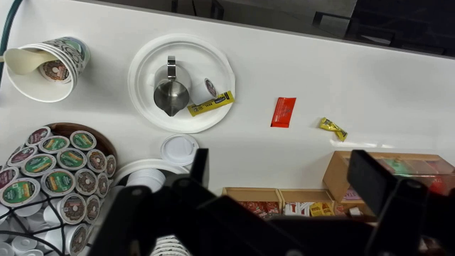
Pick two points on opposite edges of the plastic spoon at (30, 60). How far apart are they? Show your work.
Real size: about 3.1 cm
Endpoints: (29, 72), (31, 51)
Size in the image = sqrt((31 - 29)^2 + (72 - 51)^2) = 21 px
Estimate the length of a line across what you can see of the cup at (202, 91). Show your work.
Real size: about 3.9 cm
Endpoints: (198, 84), (207, 100)
Size in the image = sqrt((207 - 198)^2 + (100 - 84)^2) = 18 px
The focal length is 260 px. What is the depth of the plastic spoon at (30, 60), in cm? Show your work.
Depth = focal length * real size / size in the image = 260 * 3.1 / 21 = 38.4 cm
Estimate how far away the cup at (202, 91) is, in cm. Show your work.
Depth = focal length * real size / size in the image = 260 * 3.9 / 18 = 56.3 cm
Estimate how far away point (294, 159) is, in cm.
73.0
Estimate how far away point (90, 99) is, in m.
0.556
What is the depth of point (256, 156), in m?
0.703
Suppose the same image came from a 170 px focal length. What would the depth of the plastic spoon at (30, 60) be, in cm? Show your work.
Depth = focal length * real size / size in the image = 170 * 3.1 / 21 = 25.1 cm
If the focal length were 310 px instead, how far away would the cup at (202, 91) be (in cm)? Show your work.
Depth = focal length * real size / size in the image = 310 * 3.9 / 18 = 67.2 cm
